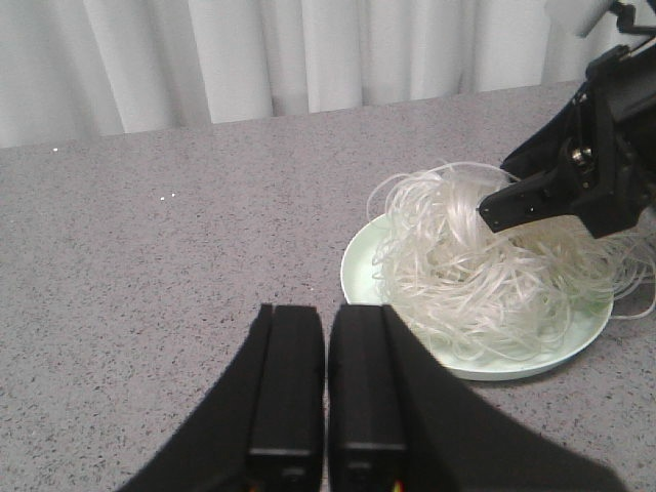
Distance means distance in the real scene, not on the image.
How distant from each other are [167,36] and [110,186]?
22.2 centimetres

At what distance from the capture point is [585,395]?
0.968 feet

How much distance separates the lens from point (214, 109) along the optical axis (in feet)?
2.201

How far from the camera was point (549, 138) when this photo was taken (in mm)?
305

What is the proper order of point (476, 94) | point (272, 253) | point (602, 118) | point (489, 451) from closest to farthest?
point (489, 451)
point (602, 118)
point (272, 253)
point (476, 94)

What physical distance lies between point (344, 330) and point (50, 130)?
0.710 metres

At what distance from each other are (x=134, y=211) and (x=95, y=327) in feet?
0.522

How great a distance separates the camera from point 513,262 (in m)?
0.314

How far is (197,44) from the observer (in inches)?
24.44

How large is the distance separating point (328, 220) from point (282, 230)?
4.3cm

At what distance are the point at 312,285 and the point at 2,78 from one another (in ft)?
1.680

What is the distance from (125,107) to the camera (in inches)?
25.84

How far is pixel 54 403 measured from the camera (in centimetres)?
32.2

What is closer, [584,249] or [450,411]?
[450,411]

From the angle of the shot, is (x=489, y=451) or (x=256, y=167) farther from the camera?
(x=256, y=167)

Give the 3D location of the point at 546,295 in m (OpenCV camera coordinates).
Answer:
(0.132, 0.044, 0.306)

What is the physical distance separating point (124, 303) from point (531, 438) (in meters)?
0.377

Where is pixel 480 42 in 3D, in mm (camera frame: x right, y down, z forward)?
(206, -246, 687)

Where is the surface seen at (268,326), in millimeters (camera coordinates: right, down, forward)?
(-13, 21, 104)

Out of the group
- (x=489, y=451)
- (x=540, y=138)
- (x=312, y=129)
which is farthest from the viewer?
(x=312, y=129)

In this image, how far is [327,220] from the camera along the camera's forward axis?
1.527 ft

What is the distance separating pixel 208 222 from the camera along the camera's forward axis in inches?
18.85

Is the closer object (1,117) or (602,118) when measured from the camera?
(602,118)
